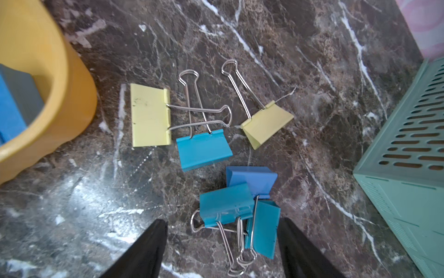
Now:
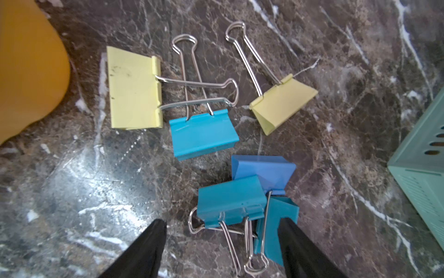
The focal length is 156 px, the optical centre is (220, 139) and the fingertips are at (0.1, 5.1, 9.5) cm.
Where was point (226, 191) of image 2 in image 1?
[222, 196]
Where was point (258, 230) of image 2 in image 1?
[248, 228]
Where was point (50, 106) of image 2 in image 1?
[80, 129]
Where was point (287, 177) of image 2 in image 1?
[271, 183]
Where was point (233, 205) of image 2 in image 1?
[228, 207]
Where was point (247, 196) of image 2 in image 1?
[239, 200]
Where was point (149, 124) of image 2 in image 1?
[161, 142]
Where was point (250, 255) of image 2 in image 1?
[242, 250]
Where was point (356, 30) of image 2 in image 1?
[325, 64]
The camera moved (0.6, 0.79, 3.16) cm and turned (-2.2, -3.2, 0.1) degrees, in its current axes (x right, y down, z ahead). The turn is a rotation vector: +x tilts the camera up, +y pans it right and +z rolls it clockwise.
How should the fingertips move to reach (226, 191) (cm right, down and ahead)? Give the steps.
Match in image 1: (222, 196)
Lens distortion: small
Without the rotation = (222, 196) rotated by (2.2, 3.2, -0.1) degrees = (231, 189)
Shift in x = 231 - 226 = 5 px, too small to triangulate
Depth ≈ 12.1 cm
Right of the camera ≈ 0.5 cm
Down from the camera ≈ 3.7 cm
From the fingertips = (right, down, depth) - fingertips = (0.5, 3.7, 12.1) - (0.1, 5.1, 9.5) = (0.4, -1.4, 2.6) cm
Would the fingertips close on that exact spot? no
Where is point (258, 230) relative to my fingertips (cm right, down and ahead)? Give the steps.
Match in image 1: (248, 228)
Lens distortion: small
Without the rotation = (248, 228) rotated by (2.2, 3.2, -0.1) degrees = (257, 221)
Shift in y = 221 - 230 = -9 px, too small to triangulate
Depth ≈ 14.5 cm
Right of the camera ≈ 3.5 cm
Down from the camera ≈ 7.9 cm
From the fingertips = (right, down, depth) - fingertips = (3.5, 7.9, 14.5) - (0.1, 5.1, 9.5) = (3.4, 2.8, 5.0) cm
Would the fingertips close on that exact spot? no
